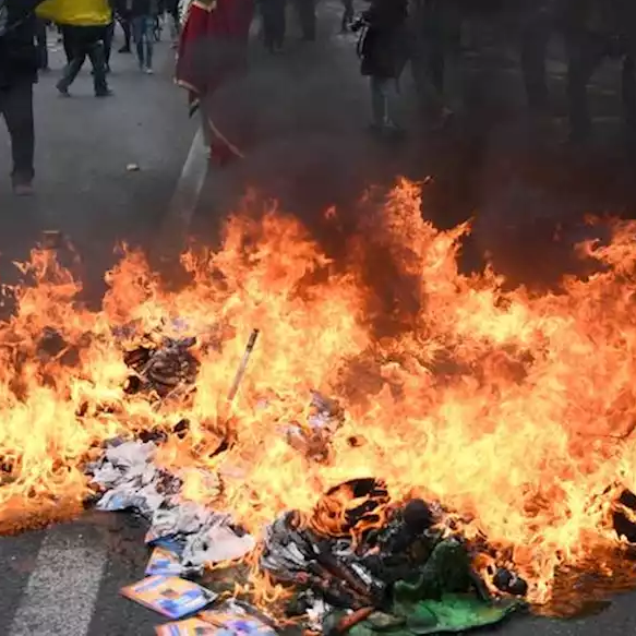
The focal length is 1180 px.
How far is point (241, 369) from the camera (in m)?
4.340
